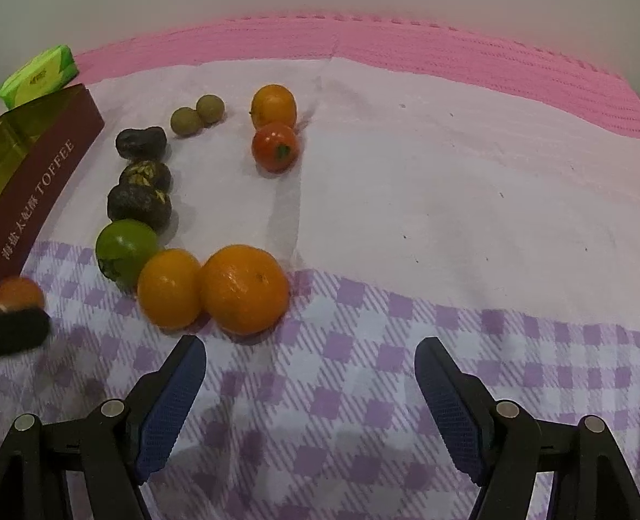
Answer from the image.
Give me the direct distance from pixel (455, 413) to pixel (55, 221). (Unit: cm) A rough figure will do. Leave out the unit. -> 28
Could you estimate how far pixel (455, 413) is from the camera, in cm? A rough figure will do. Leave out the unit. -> 8
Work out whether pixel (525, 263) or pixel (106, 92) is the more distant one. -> pixel (106, 92)
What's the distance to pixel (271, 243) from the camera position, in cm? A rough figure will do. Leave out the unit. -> 19
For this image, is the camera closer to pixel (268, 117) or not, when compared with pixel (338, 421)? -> No.
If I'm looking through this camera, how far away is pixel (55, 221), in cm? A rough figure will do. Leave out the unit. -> 20
